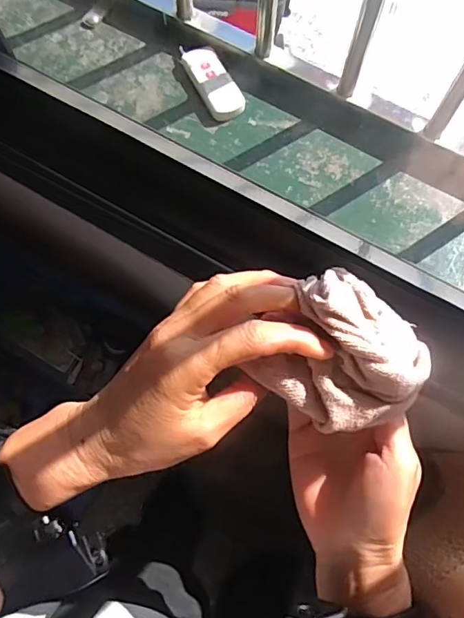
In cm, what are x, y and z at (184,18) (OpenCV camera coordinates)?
(-5.9, -36.5, 60.6)

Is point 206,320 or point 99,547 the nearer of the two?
point 206,320

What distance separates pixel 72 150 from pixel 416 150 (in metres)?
0.37

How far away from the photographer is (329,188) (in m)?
0.53

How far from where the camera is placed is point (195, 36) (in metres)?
0.60

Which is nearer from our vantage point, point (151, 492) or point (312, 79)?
point (312, 79)

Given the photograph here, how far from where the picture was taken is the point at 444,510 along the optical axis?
486mm

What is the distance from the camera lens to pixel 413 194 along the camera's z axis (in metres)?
0.54

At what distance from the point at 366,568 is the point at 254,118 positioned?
0.47m

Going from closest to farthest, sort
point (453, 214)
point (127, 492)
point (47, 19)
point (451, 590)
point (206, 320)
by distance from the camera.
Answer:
point (206, 320) → point (451, 590) → point (453, 214) → point (47, 19) → point (127, 492)

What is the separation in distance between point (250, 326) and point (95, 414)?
0.335 ft

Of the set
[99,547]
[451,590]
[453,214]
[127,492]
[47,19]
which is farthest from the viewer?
[127,492]

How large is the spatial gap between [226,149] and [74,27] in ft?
0.97

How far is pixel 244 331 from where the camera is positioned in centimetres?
24.1

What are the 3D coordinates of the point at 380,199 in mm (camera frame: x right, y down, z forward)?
(163, -120, 532)

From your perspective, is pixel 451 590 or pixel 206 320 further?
pixel 451 590

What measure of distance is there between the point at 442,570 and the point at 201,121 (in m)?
0.50

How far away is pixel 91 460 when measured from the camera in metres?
0.27

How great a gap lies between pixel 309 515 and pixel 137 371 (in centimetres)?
14.9

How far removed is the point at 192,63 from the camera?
59.6 cm

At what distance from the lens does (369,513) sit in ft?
0.95

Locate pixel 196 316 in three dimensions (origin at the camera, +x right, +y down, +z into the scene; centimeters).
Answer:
(-1.9, 0.4, 25.9)

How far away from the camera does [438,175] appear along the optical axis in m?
0.54
